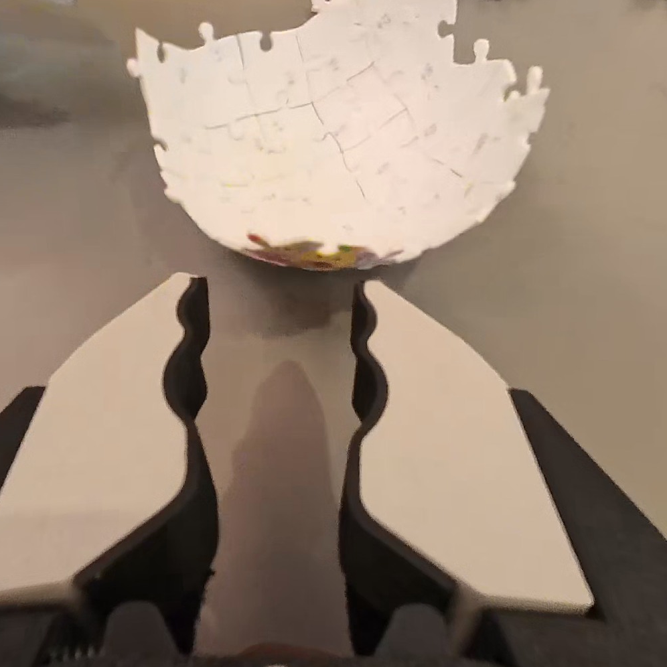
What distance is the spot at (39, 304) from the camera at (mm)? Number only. 194
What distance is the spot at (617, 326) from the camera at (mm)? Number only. 197
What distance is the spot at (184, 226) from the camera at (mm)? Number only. 212
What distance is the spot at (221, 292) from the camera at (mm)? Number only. 199
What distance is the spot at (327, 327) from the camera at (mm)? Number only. 194
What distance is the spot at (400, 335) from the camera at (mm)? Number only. 107
